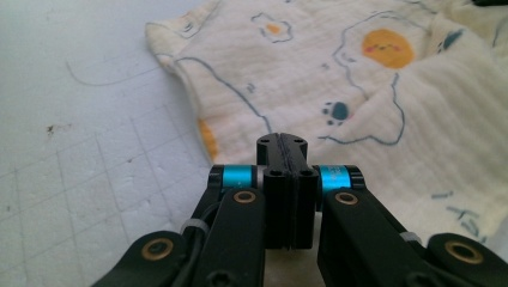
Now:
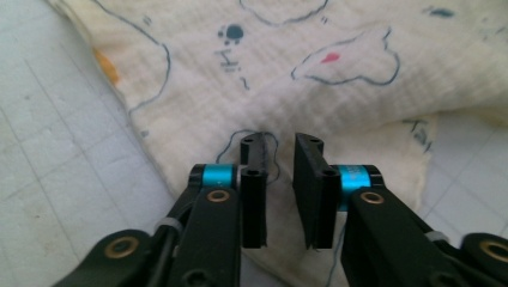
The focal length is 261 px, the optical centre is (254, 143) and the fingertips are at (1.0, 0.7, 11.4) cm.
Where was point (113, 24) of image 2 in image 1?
[221, 93]
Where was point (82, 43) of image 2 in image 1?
[187, 108]
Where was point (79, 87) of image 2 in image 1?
[179, 156]
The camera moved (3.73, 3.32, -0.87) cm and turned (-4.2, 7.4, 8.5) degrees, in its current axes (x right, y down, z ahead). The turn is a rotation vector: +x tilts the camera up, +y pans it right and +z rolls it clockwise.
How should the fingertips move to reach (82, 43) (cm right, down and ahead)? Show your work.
In image 1: (187, 108)
Lens distortion: small
Corrected for the turn = (187, 108) rotated by (4.2, -7.4, -8.5) degrees = (142, 100)
Shift in x = 142 - 82 = 60 px
Pixels from centre = 142 - 254 = -112 px
Depth = (focal length · move right - pixels from centre · move ahead) / shift = (261 · 3.73 - (-112) · (-0.87)) / 60 = (973.53 - 97.44) / 60 = 876.09 / 60 = 14.6 cm
Right of the camera = (x - centre x) · depth / focal length = (82 - 254) · 14.6 / 261 = -9.6 cm
Down from the camera = (y - centre y) · depth / focal length = (43 - 143) · 14.6 / 261 = -5.6 cm
From the fingertips = (right, down, depth) - fingertips = (-9.6, -5.6, 14.6) - (1.0, 0.7, 11.4) = (-10.6, -6.3, 3.2) cm
Between the fingers? no
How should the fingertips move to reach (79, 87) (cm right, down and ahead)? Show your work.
In image 1: (179, 156)
Lens distortion: small
Corrected for the turn = (179, 156) rotated by (4.2, -7.4, -8.5) degrees = (143, 151)
Shift in x = 143 - 79 = 64 px
Pixels from centre = 143 - 254 = -111 px
Depth = (focal length · move right - pixels from centre · move ahead) / shift = (261 · 3.73 - (-111) · (-0.87)) / 64 = (973.53 - 96.57) / 64 = 876.96 / 64 = 13.7 cm
Right of the camera = (x - centre x) · depth / focal length = (79 - 254) · 13.7 / 261 = -9.2 cm
Down from the camera = (y - centre y) · depth / focal length = (87 - 143) · 13.7 / 261 = -2.9 cm
From the fingertips = (right, down, depth) - fingertips = (-9.2, -2.9, 13.7) - (1.0, 0.7, 11.4) = (-10.2, -3.6, 2.3) cm
Between the fingers? no
